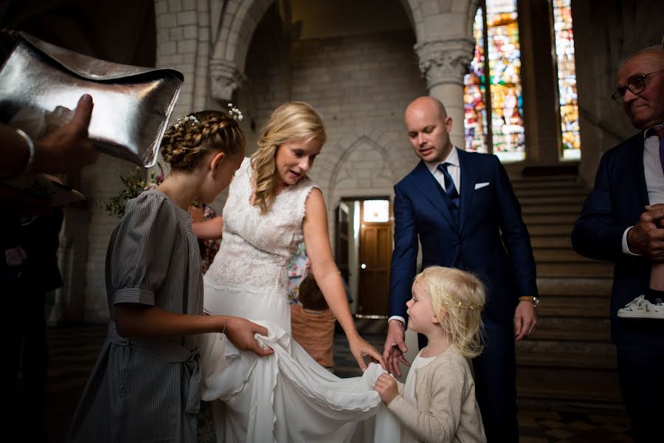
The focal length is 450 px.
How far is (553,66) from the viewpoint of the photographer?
11070 mm

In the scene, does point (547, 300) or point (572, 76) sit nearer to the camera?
point (547, 300)

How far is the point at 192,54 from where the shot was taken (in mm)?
6078

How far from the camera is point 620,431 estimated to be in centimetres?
314

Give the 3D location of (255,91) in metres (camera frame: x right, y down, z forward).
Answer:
(-1.80, -3.05, 10.52)

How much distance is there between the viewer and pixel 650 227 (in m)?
1.44

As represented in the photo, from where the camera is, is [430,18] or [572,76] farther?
[572,76]

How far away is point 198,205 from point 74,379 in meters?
2.60

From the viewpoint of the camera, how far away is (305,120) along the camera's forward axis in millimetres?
1796

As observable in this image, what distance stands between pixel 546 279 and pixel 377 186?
15.8 feet

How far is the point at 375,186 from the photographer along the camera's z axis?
9875mm

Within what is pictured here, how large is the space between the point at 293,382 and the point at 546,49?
12176 mm

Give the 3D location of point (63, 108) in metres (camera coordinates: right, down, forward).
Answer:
(-0.54, -0.23, 0.90)

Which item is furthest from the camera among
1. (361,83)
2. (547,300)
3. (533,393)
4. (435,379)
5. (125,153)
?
(361,83)

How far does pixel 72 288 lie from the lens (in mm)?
9867

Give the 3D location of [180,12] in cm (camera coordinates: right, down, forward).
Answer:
(-211, -290, 622)

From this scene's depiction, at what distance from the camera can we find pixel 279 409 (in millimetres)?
1410

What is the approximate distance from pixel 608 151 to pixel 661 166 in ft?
1.08

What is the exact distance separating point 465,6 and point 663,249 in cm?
476

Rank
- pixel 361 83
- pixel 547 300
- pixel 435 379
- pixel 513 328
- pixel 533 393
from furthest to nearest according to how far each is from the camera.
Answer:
1. pixel 361 83
2. pixel 547 300
3. pixel 533 393
4. pixel 513 328
5. pixel 435 379

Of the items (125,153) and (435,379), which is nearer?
(125,153)

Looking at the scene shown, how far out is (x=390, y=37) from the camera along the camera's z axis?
10219 mm

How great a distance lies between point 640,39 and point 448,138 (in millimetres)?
5168
